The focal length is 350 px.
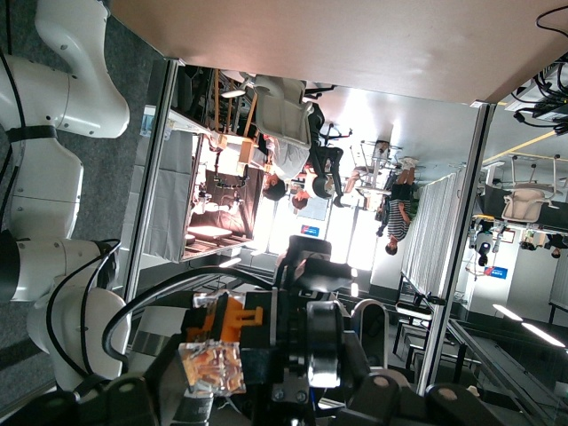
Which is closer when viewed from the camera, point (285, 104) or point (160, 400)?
point (160, 400)

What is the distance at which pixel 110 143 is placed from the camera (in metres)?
1.199

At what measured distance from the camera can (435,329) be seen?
1.152m

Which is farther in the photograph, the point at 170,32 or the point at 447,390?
the point at 170,32

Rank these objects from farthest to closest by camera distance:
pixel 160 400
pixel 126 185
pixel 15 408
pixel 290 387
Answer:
pixel 126 185 > pixel 15 408 > pixel 290 387 > pixel 160 400

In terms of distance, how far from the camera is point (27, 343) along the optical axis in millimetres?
987

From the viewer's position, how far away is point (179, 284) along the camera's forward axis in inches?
11.09

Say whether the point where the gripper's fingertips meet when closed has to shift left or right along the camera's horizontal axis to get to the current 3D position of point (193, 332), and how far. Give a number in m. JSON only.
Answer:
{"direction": "left", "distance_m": 0.027}

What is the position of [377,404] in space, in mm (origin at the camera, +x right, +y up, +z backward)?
(26, -54, -99)

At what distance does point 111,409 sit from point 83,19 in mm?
742

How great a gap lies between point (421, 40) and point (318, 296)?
829mm

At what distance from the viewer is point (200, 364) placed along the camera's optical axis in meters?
0.136

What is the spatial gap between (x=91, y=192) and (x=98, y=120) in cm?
57.8

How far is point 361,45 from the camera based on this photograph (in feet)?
3.102

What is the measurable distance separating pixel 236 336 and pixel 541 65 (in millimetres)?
1069

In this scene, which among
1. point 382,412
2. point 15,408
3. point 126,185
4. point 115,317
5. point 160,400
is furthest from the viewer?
point 126,185

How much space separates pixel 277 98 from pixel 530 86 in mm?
1286

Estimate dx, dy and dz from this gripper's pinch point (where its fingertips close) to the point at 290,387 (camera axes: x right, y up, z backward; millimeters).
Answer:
(12, -26, -13)

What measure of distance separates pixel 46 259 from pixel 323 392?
0.478 meters

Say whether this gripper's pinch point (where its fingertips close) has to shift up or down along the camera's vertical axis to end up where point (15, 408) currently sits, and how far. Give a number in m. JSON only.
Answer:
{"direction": "down", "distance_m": 0.496}

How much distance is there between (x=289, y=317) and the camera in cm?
14.6

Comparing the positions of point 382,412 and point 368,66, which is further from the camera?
point 368,66

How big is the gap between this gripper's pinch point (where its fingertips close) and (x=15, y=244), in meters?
0.504

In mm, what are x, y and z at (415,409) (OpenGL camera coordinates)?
(39, -59, -104)

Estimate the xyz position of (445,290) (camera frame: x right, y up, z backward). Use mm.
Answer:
(531, -248, -1150)

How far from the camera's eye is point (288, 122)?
203.2 cm

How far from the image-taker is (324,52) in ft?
3.395
